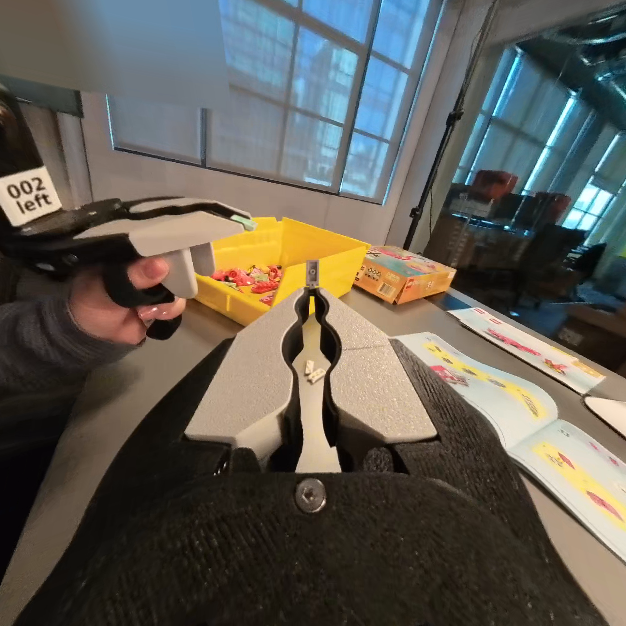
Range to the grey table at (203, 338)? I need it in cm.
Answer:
31.2cm.
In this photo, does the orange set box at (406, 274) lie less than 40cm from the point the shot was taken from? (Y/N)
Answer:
N.
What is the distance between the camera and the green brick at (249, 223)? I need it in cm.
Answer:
16.4cm.
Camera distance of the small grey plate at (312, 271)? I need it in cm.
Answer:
15.7cm.
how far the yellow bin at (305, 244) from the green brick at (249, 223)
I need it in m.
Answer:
0.415m.
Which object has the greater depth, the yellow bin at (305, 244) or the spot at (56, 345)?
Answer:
The yellow bin at (305, 244).
